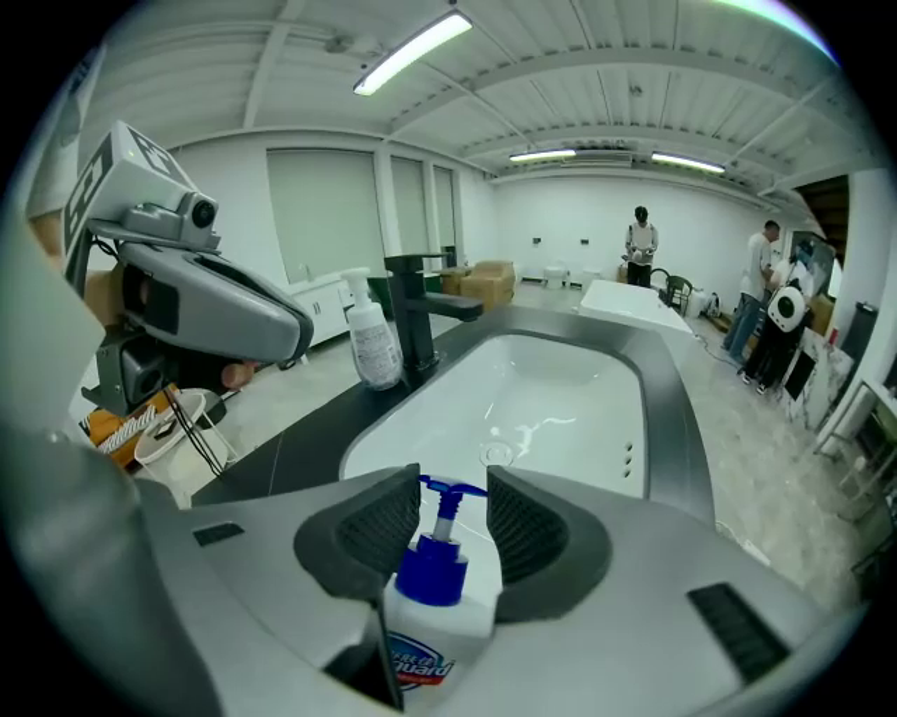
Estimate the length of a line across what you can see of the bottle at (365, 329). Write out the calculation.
Physical span ≈ 5.2 cm
Edges: (350, 334), (387, 324)
Span in pixels = √((387 - 350)² + (334 - 324)²) = 38 px
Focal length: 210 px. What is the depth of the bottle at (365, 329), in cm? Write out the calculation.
Distance from the camera = focal length × physical span / span in pixels = 210 × 5.2 / 38 = 28.7 cm
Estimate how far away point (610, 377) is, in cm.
33.9
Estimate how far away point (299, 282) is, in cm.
220.8
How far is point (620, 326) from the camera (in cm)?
46.3
